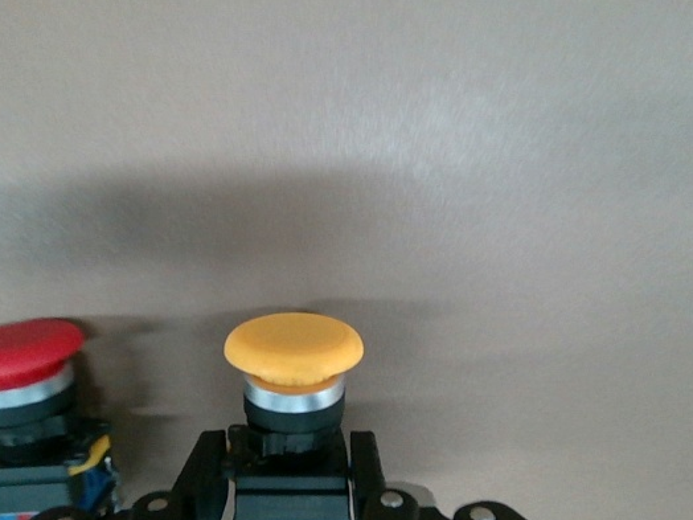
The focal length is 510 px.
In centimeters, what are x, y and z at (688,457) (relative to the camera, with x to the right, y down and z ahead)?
(12.6, 7.3, 19.1)

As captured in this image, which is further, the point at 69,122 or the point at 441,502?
the point at 441,502

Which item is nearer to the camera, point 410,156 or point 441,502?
point 410,156

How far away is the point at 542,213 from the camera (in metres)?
0.174

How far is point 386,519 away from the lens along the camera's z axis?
4.25 inches

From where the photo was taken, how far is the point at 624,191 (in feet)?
0.572

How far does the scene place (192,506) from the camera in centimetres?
11.8

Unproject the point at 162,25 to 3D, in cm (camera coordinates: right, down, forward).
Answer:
(-5.7, -7.3, 15.7)

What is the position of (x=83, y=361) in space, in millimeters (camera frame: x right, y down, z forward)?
(-92, 36, 173)

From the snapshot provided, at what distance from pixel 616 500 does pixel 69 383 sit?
0.200 m

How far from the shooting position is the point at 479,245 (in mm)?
174

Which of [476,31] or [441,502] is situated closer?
[476,31]

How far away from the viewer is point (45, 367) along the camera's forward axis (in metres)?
0.151

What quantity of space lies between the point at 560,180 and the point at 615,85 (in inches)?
1.34

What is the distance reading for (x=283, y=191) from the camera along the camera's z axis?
168 millimetres

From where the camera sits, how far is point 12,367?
0.468 ft

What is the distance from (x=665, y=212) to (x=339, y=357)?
0.122 metres

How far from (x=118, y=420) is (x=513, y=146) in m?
0.166

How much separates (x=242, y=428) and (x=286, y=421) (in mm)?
26

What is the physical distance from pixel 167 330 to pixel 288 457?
0.203 feet

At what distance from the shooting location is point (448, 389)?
182mm
